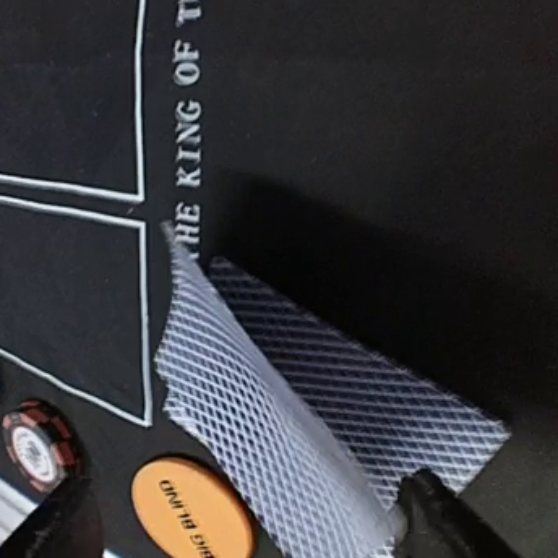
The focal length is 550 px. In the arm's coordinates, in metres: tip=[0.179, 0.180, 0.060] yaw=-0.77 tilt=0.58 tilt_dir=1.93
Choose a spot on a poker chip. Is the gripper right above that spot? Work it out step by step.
Poker chip: at (44, 450)
Where the gripper would land: (331, 403)
Error right in the picture ≈ -0.117 m
Error up in the picture ≈ -0.058 m
Picture right, in the arm's axes = (cos(yaw), sin(yaw)) = (cos(-0.77), sin(-0.77)) = (0.718, -0.696)
Picture up, in the arm's axes = (-sin(yaw), cos(yaw)) = (0.696, 0.718)
Move = error right · picture right + error up · picture up = -0.117 · (0.718, -0.696) + (-0.058) · (0.696, 0.718) = (-0.124, 0.040) m
New position = tip + move = (0.179, 0.180) + (-0.124, 0.040) = (0.055, 0.220) m
Length of the move = √((-0.124)² + 0.040²) = 0.130 m
Lined up (within 0.02 m)? 0.130 ≥ 0.02, so no
